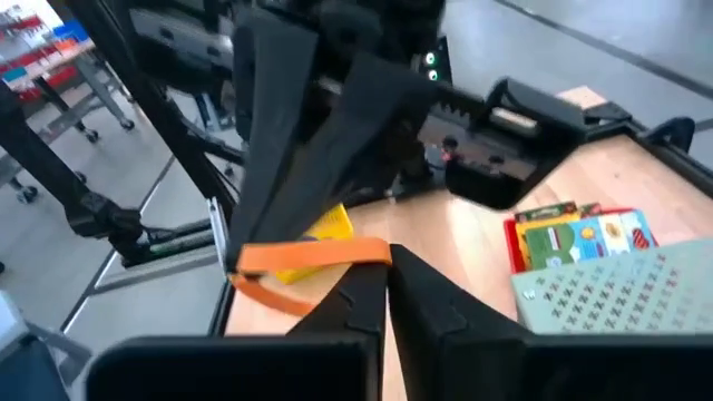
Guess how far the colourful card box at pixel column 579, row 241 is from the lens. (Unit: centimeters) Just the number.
39.5
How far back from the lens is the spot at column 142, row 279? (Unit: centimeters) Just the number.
210.2
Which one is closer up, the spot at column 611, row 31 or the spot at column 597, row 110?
spot at column 597, row 110
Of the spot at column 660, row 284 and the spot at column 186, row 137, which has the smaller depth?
spot at column 660, row 284
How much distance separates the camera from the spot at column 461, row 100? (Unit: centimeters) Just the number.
13.1
